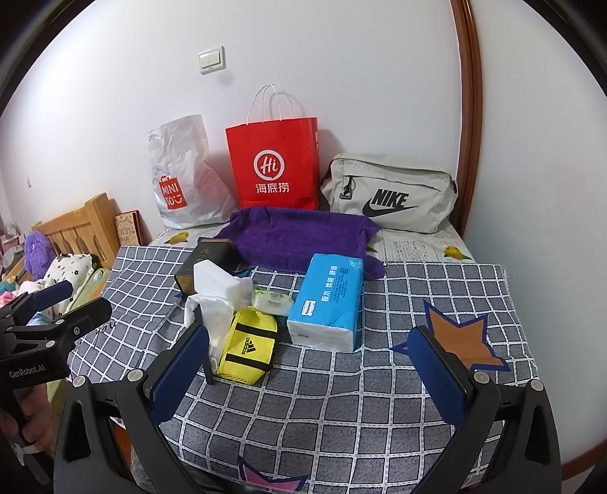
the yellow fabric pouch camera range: 283 mm.
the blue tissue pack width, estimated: 87 mm.
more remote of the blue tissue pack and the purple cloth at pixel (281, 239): The purple cloth.
